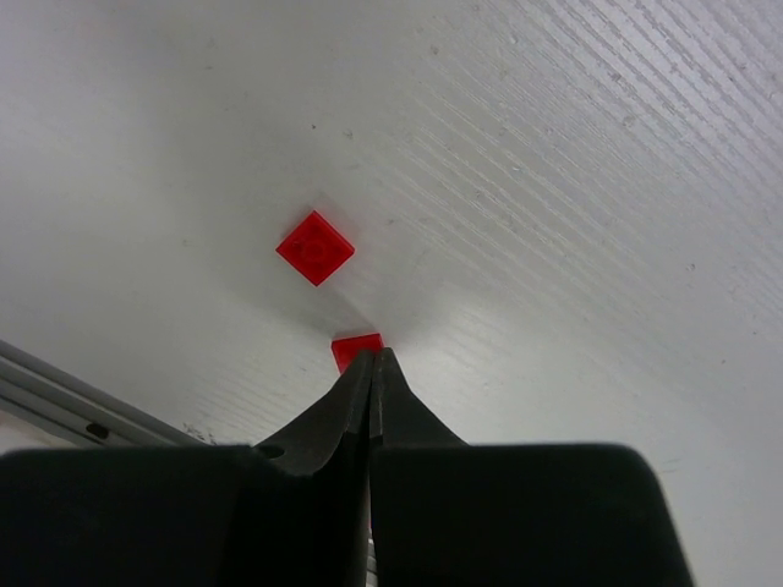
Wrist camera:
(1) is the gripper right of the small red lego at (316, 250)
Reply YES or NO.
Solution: YES
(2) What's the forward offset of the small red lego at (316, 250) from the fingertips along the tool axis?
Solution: ~1.7cm
